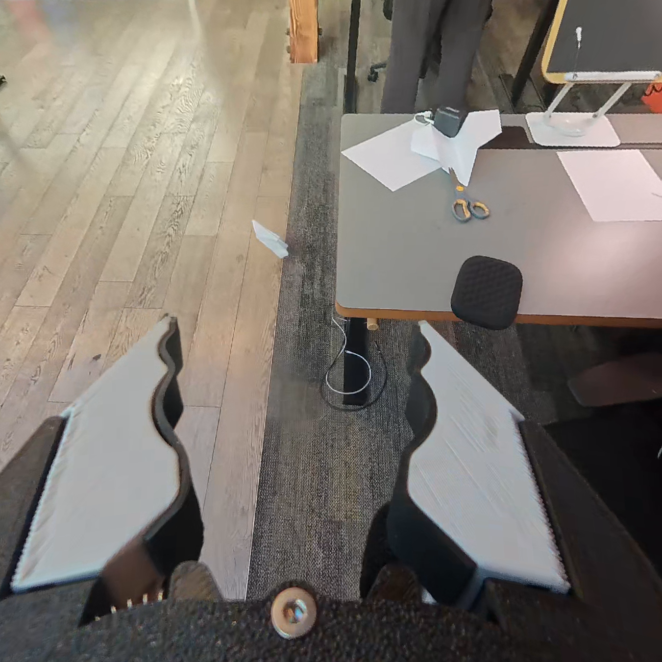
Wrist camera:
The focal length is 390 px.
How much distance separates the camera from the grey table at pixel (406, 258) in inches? Around 36.3 inches.
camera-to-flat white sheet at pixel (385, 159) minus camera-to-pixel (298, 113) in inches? Around -57.4 inches.
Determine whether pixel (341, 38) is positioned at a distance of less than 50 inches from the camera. No.
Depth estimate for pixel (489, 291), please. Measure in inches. Around 33.4 inches.
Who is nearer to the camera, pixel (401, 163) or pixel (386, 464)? Pixel (401, 163).
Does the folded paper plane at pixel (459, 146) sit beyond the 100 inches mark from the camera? No.
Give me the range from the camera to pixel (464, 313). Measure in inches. Around 32.1 inches.
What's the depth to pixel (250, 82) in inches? Around 111.0 inches.
